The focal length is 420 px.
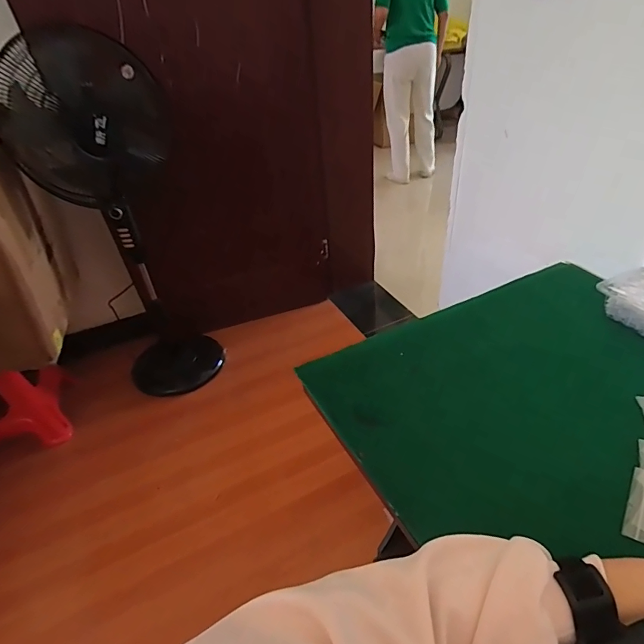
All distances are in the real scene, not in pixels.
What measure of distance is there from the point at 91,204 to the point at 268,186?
66.9 centimetres

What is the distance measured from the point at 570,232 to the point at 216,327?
1.393 metres

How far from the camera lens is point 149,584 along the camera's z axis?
3.760ft

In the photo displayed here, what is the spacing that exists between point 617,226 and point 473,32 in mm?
484

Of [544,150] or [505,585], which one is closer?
[505,585]

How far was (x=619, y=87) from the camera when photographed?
2.475 ft

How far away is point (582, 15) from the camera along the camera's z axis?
0.740 m

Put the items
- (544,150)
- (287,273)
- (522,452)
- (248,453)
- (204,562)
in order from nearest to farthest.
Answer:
(522,452)
(544,150)
(204,562)
(248,453)
(287,273)

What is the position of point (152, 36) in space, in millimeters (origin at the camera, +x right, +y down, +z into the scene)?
(-450, -767, 1298)

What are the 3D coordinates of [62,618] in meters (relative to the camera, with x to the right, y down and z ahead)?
(-0.669, 0.778, 1.101)

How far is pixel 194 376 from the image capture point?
175.6cm

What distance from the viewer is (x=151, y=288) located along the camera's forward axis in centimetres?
163.8

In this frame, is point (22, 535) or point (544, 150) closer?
point (544, 150)

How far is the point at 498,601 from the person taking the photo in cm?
29.8

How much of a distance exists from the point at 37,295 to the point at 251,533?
88.5cm

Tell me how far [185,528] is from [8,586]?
17.18 inches

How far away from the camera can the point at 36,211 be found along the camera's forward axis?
49.10 inches

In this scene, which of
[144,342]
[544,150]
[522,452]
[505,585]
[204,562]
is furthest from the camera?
[144,342]

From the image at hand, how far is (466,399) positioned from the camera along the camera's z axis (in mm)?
627

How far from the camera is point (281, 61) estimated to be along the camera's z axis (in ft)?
5.106

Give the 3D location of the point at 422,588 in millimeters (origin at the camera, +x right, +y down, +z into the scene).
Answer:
(82, 217, 314)

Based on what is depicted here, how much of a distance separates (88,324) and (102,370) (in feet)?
0.633

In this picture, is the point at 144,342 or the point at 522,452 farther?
the point at 144,342
